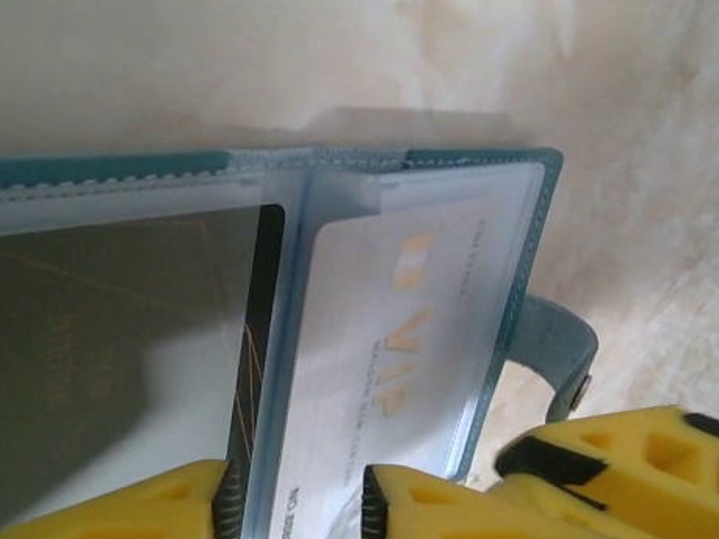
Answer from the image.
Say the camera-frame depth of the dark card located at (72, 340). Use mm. Somewhere near 82 millimeters.
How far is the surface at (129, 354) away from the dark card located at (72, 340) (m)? approx 0.010 meters
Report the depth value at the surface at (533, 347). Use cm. It's about 17.6 centimeters away.
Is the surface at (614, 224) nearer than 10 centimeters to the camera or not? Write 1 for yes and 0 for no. 0
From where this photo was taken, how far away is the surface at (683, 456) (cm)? 13.0 centimeters, roughly.
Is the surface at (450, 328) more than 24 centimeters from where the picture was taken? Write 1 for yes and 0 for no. 0
